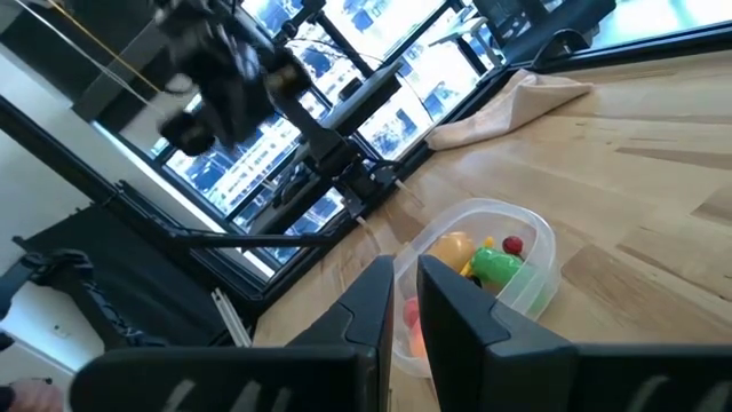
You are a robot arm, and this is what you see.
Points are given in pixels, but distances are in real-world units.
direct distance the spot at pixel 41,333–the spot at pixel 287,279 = 237 cm
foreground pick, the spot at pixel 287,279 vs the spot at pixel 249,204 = the spot at pixel 287,279
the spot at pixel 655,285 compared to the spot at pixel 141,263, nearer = the spot at pixel 655,285
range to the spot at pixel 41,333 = 221 cm
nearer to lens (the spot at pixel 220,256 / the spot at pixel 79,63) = the spot at pixel 220,256
